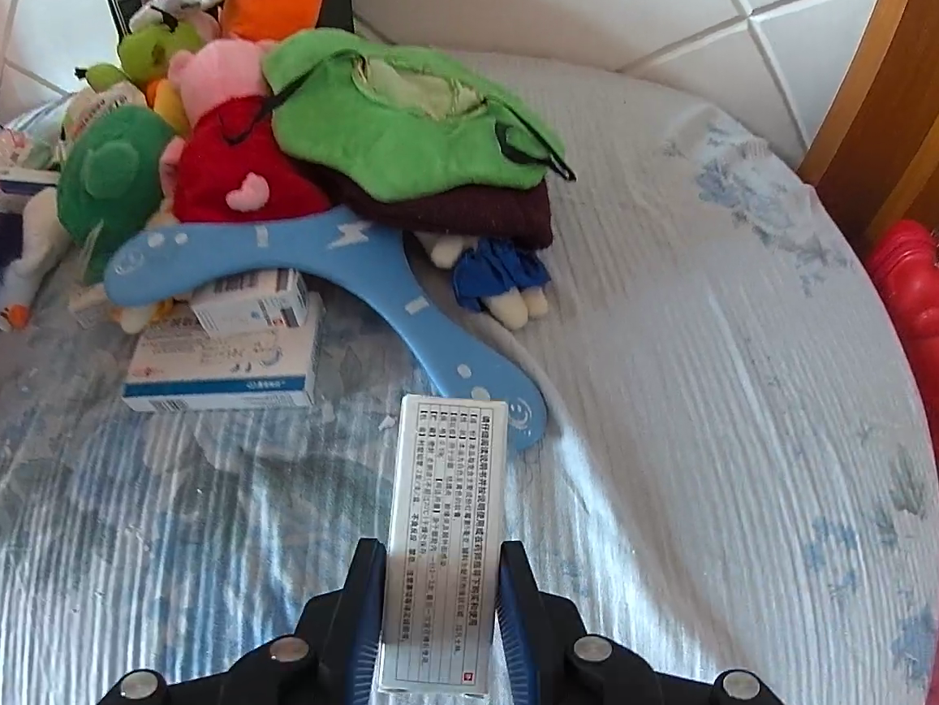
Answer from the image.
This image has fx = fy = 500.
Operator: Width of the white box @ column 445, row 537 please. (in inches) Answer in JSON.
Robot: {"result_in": 1.0}
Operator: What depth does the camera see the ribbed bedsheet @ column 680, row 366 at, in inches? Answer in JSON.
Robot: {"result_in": 11.5}
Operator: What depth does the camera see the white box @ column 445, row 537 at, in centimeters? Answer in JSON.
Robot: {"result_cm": 11.1}
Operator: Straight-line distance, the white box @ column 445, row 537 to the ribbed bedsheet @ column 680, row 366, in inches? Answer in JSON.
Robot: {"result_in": 9.7}
